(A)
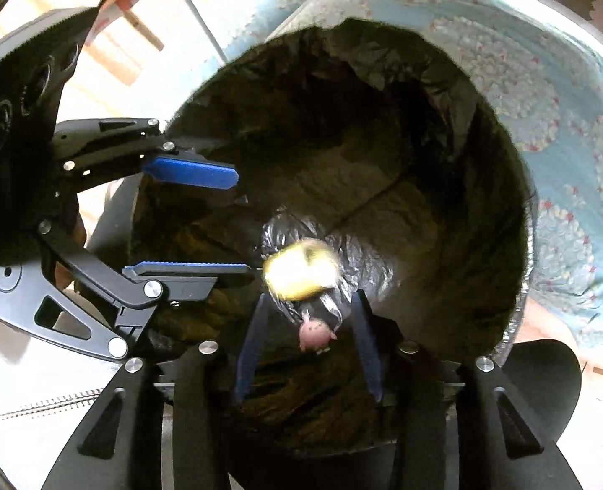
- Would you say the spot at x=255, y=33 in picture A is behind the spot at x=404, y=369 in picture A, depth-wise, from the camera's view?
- yep
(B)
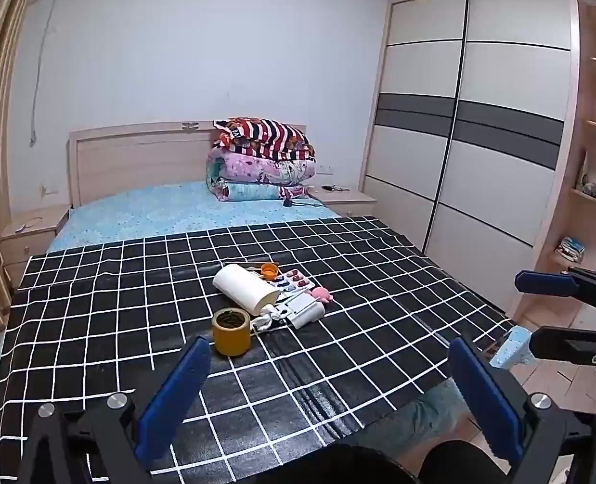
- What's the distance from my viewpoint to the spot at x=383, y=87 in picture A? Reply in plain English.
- The spot at x=383, y=87 in picture A sits 3.9 inches from the camera.
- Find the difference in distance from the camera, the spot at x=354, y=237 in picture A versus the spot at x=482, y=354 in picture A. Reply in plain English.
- Along the depth axis, the spot at x=354, y=237 in picture A lies beyond the spot at x=482, y=354 in picture A by 6.6 inches.
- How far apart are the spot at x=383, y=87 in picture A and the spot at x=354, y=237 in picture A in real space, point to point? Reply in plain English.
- The spot at x=383, y=87 in picture A and the spot at x=354, y=237 in picture A are 6.4 inches apart.
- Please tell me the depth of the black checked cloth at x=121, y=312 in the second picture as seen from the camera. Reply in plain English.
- The depth of the black checked cloth at x=121, y=312 in the second picture is 14.7 inches.
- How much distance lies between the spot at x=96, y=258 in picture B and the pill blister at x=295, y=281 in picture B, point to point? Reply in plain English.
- Taking depth into account, the spot at x=96, y=258 in picture B and the pill blister at x=295, y=281 in picture B are 15.7 inches apart.
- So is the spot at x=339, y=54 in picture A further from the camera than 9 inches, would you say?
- nope
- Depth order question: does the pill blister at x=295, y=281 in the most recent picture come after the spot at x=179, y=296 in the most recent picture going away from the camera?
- yep
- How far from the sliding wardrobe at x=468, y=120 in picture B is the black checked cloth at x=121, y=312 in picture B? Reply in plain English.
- A string stretched from the black checked cloth at x=121, y=312 in picture B to the sliding wardrobe at x=468, y=120 in picture B would measure 83.0 inches.
